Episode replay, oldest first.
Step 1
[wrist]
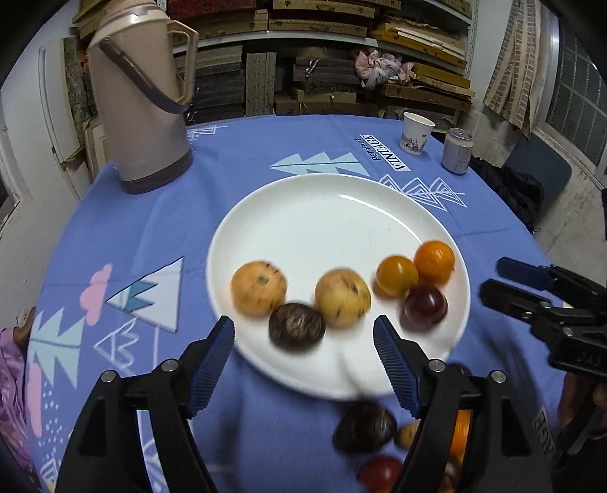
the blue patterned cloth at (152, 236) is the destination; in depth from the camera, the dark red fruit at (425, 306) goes farther
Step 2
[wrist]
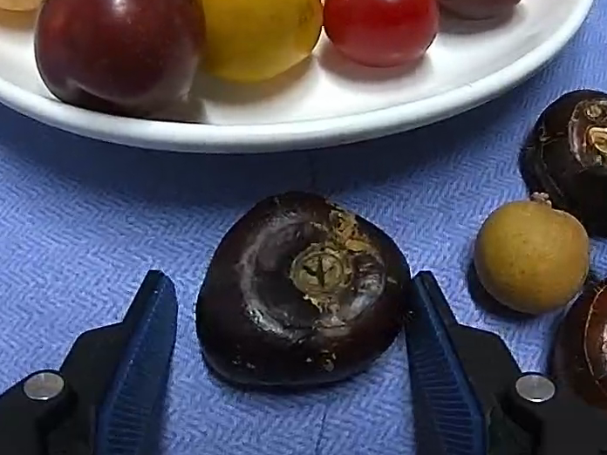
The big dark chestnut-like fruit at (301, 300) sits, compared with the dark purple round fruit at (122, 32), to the right in the photo.
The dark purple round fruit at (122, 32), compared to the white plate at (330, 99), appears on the left side in the image.
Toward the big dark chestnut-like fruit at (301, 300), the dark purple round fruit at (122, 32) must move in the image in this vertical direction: down.
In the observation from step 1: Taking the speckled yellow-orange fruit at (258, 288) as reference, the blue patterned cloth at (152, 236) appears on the left side in the photo.
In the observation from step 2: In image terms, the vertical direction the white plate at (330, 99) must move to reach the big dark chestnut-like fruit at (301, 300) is down.
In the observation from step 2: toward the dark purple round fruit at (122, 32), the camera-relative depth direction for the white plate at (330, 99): closer
